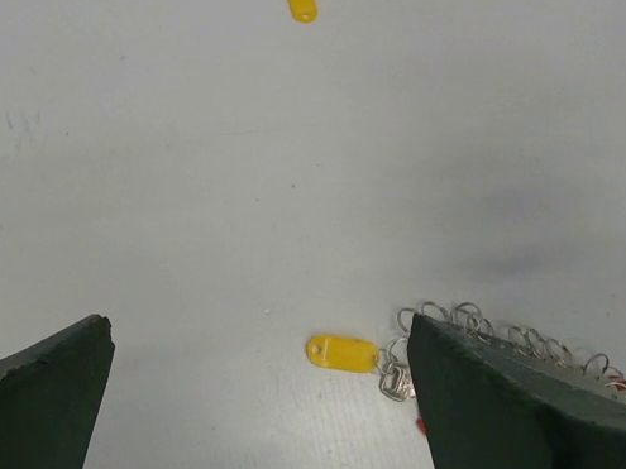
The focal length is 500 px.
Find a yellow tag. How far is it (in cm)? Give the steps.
Pixel: (329, 352)
Edges: (306, 348), (379, 358)
Size in pixels = sqrt((379 - 306)**2 + (358 - 348)**2) = 74 px
Actual size ~ 5.1 cm
Distance from the camera = focal length * actual size / size in pixels = 500 * 5.1 / 74 = 34.5 cm
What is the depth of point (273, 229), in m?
0.359
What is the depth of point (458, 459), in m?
0.110
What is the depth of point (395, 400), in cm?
33.2
